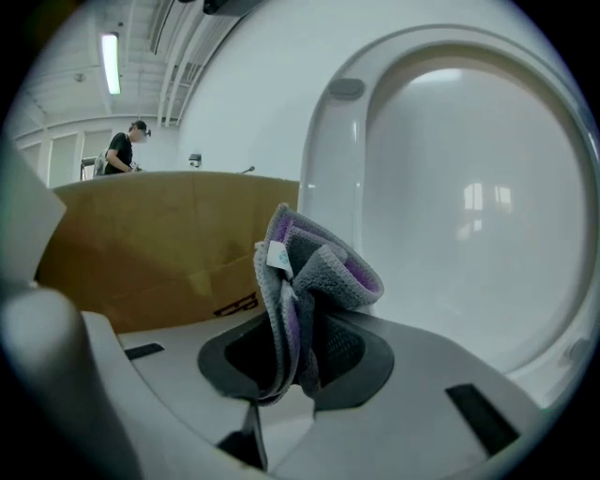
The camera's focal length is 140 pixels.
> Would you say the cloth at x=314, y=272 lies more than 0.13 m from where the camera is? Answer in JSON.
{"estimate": false}
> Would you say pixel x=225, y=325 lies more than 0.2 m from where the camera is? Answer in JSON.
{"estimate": false}
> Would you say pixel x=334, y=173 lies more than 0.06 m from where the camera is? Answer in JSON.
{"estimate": true}
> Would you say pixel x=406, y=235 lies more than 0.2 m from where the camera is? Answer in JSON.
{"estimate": false}
